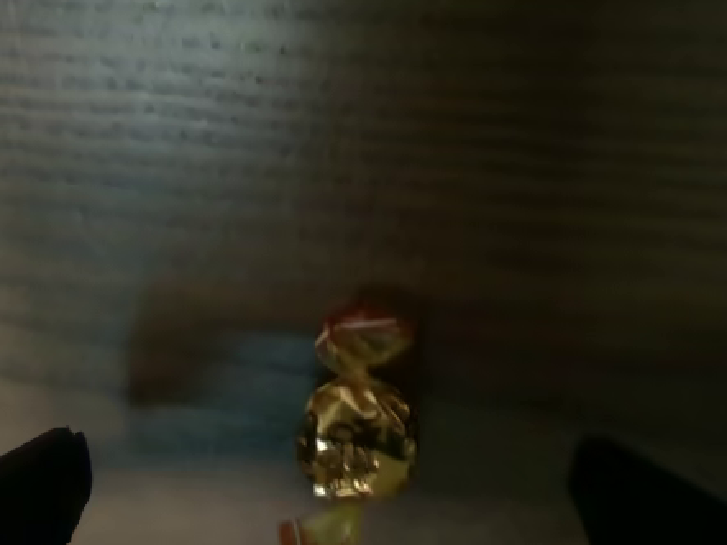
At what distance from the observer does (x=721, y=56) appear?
0.267ft

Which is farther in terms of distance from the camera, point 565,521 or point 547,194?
point 565,521

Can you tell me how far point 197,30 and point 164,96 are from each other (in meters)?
0.012

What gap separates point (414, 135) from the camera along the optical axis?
0.087 meters

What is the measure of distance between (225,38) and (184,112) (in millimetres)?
13

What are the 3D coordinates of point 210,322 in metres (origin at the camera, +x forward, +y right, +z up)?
(0.099, -0.029, -0.009)

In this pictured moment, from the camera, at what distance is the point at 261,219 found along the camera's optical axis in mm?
92

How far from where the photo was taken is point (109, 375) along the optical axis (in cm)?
10.3

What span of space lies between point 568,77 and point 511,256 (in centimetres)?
2.9

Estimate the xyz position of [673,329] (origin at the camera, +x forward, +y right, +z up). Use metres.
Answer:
(0.096, 0.054, -0.010)

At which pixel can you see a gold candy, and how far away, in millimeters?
(355, 437), 97 millimeters

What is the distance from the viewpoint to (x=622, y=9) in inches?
3.13

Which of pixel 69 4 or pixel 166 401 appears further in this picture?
pixel 166 401

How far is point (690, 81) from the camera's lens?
0.083 m

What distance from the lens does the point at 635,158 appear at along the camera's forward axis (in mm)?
87

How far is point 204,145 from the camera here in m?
0.088

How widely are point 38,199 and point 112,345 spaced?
1.18 inches
